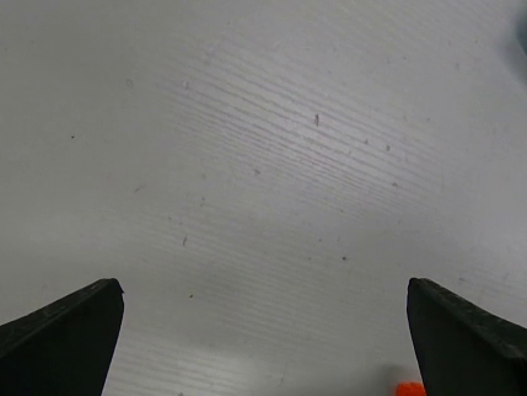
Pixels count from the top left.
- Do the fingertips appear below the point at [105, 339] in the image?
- No.
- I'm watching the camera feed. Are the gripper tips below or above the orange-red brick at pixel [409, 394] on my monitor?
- Above.
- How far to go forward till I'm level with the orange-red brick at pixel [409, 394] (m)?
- 0.023 meters.
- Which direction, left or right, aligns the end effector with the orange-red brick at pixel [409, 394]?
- Right.
